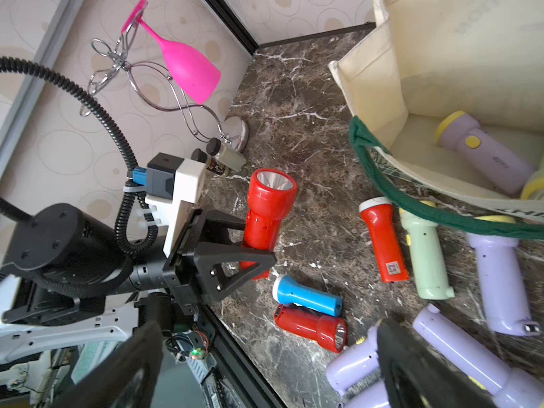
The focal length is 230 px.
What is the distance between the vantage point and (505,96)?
0.292 m

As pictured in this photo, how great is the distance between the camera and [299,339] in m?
0.412

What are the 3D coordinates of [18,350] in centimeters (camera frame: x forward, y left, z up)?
(34.3, 38.5, -20.8)

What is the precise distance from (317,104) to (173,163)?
0.424 metres

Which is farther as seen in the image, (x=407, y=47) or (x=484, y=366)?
(x=407, y=47)

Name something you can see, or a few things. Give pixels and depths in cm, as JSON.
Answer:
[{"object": "bagged lilac flashlight", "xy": [484, 155], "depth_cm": 29.5}]

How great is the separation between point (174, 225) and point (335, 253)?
0.293 meters

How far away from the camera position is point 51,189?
557mm

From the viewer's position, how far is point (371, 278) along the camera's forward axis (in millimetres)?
369

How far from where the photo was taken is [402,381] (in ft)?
0.267

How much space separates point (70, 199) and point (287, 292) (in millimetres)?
602

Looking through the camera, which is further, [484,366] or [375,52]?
[484,366]

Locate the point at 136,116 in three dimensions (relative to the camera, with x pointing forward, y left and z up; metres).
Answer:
(0.636, 0.382, 0.231)

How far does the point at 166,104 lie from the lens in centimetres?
67.4

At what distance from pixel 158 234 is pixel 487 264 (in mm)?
382

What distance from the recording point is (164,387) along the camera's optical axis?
58.3 cm

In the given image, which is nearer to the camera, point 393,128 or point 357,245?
point 393,128

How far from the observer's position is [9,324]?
9.54 inches
